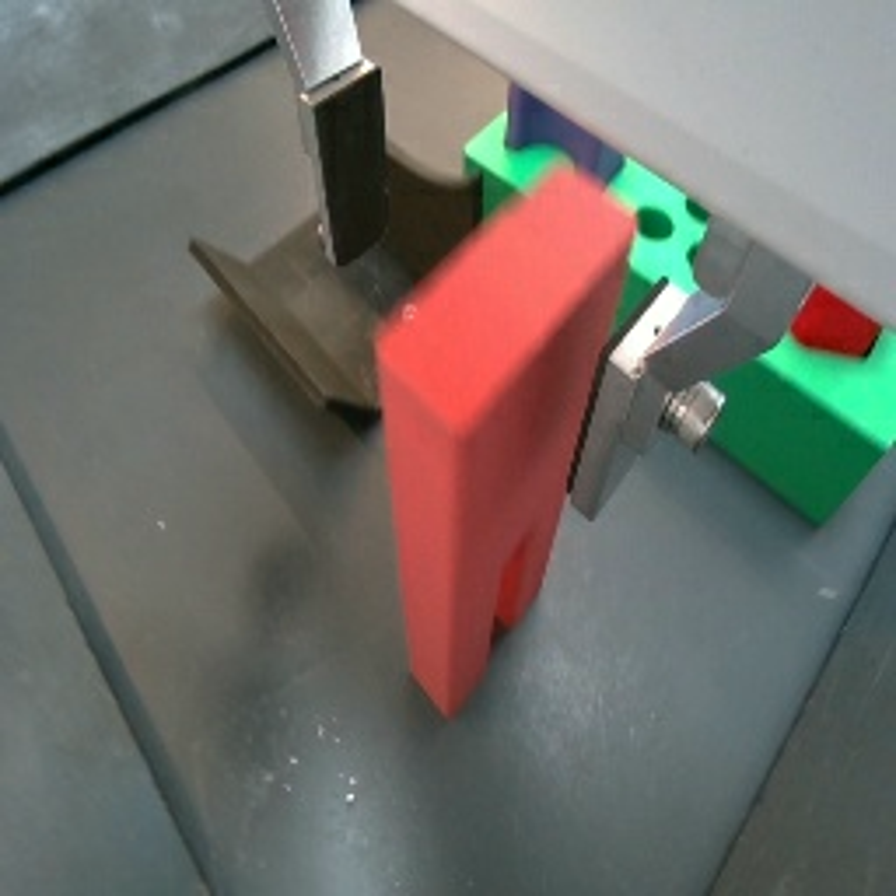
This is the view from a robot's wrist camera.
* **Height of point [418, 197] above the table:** 47 millimetres
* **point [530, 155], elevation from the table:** 49 millimetres
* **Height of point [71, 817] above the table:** 29 millimetres
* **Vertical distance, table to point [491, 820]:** 0 millimetres
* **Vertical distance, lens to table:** 230 millimetres
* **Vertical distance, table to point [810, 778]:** 17 millimetres
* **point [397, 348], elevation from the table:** 150 millimetres
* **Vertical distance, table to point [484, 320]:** 150 millimetres
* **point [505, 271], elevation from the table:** 150 millimetres
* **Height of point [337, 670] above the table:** 0 millimetres
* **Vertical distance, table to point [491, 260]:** 150 millimetres
